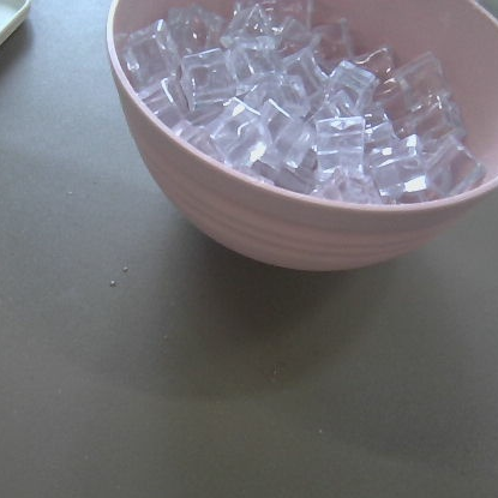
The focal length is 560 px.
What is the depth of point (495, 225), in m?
0.348
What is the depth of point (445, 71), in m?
0.322
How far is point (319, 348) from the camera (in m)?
0.286
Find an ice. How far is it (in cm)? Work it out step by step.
Pixel: (149, 54)
Edge pixels: (137, 32), (162, 78)
Apparent size = √((162 − 137)² + (78 − 32)²) = 52 px
Physical size ≈ 2.5 cm
Distance = focal length × physical size ÷ apparent size = 560 × 2.5 ÷ 52 = 26.9 cm
